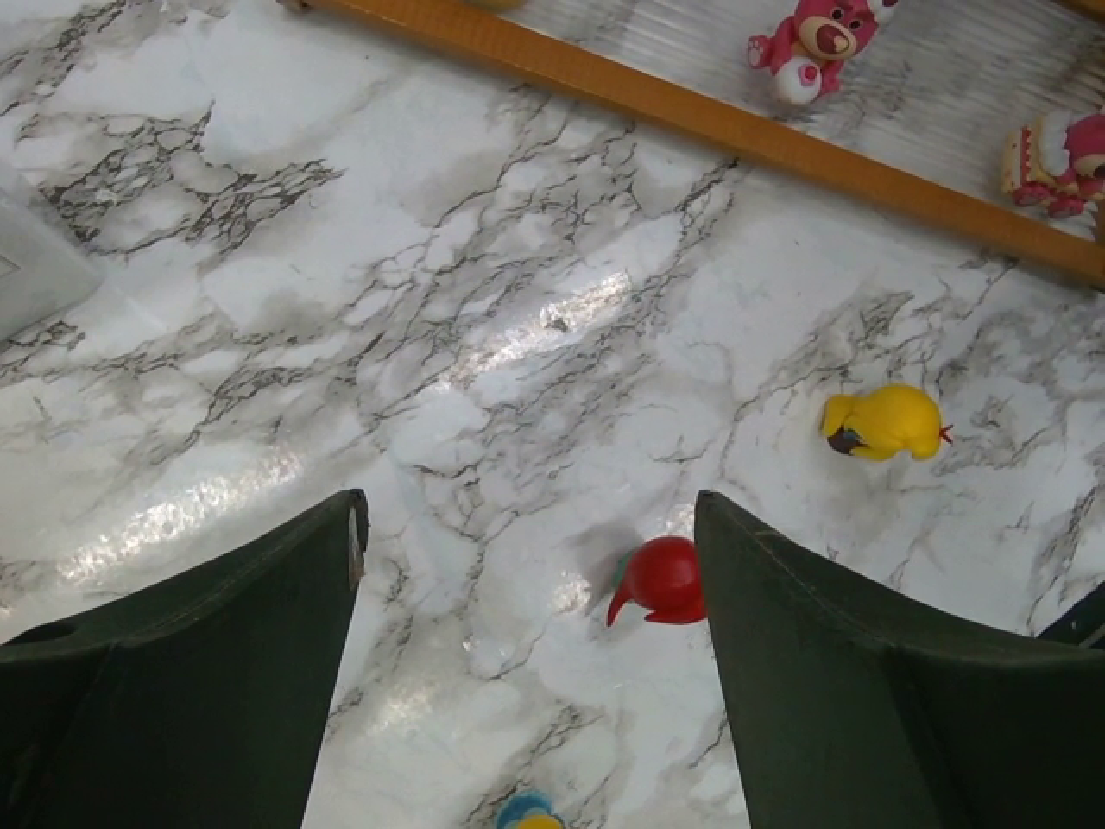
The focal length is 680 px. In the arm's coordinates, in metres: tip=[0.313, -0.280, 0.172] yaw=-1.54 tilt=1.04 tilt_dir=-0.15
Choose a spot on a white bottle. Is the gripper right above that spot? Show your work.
White bottle: pixel (47, 275)
Spot straight below the gripper: (442, 511)
Offset right in the image ≈ -0.142 m
Offset up in the image ≈ 0.081 m
Image right, in the arm's axes = (cos(yaw), sin(yaw)) = (cos(-1.54), sin(-1.54)) = (0.031, -1.000)
Image up, in the arm's axes = (-sin(yaw), cos(yaw)) = (1.000, 0.031)
Move = offset right · image right + offset up · image up = -0.142 · (0.031, -1.000) + 0.081 · (1.000, 0.031) = (0.077, 0.145) m
New position = tip + move = (0.313, -0.280) + (0.077, 0.145) = (0.390, -0.135) m
Distance to move = √(0.077² + 0.145²) = 0.164 m
Lined up (within 0.02 m)? 0.164 ≥ 0.02, so no
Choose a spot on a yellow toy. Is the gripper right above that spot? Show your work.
Yellow toy: pixel (895, 418)
Spot straight below the gripper: (442, 511)
Offset right in the image ≈ 0.200 m
Offset up in the image ≈ 0.040 m
Image right, in the arm's axes = (cos(yaw), sin(yaw)) = (cos(-1.54), sin(-1.54)) = (0.031, -1.000)
Image up, in the arm's axes = (-sin(yaw), cos(yaw)) = (1.000, 0.031)
Move = offset right · image right + offset up · image up = 0.200 · (0.031, -1.000) + 0.040 · (1.000, 0.031) = (0.046, -0.199) m
New position = tip + move = (0.313, -0.280) + (0.046, -0.199) = (0.359, -0.479) m
Distance to move = √(0.046² + (-0.199)²) = 0.204 m
Lined up (within 0.02 m)? 0.204 ≥ 0.02, so no
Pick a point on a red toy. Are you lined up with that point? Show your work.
Red toy: pixel (662, 579)
Spot straight below the gripper: (442, 511)
Offset right in the image ≈ 0.084 m
Offset up in the image ≈ -0.029 m
Image right, in the arm's axes = (cos(yaw), sin(yaw)) = (cos(-1.54), sin(-1.54)) = (0.031, -1.000)
Image up, in the arm's axes = (-sin(yaw), cos(yaw)) = (1.000, 0.031)
Move = offset right · image right + offset up · image up = 0.084 · (0.031, -1.000) + (-0.029) · (1.000, 0.031) = (-0.026, -0.085) m
New position = tip + move = (0.313, -0.280) + (-0.026, -0.085) = (0.287, -0.365) m
Distance to move = √((-0.026)² + (-0.085)²) = 0.089 m
Lined up (within 0.02 m)? 0.089 ≥ 0.02, so no
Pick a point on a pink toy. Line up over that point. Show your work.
Pink toy: pixel (1054, 168)
Spot straight below the gripper: (442, 511)
Offset right in the image ≈ 0.310 m
Offset up in the image ≈ 0.176 m
Image right, in the arm's axes = (cos(yaw), sin(yaw)) = (cos(-1.54), sin(-1.54)) = (0.031, -1.000)
Image up, in the arm's axes = (-sin(yaw), cos(yaw)) = (1.000, 0.031)
Move = offset right · image right + offset up · image up = 0.310 · (0.031, -1.000) + 0.176 · (1.000, 0.031) = (0.186, -0.305) m
New position = tip + move = (0.313, -0.280) + (0.186, -0.305) = (0.499, -0.585) m
Distance to move = √(0.186² + (-0.305)²) = 0.357 m
Lined up before the move (within 0.02 m)? 0.357 ≥ 0.02, so no
